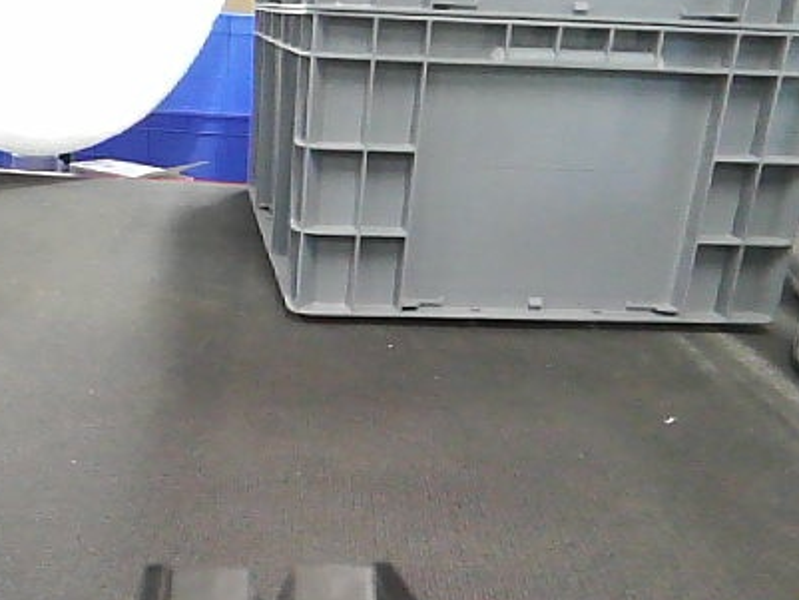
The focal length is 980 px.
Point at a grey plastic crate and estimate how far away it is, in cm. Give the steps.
Pixel: (548, 118)
Edge pixels: (535, 317), (547, 24)
Size in pixels = √((547 - 535)² + (317 - 24)²) = 293 px
True size ≈ 22.1 cm
Distance from the camera = focal length · true size / size in pixels = 980 · 22.1 / 293 = 73.9 cm
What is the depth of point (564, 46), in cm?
72.2
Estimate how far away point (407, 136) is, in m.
0.742
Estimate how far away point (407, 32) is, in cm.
71.6
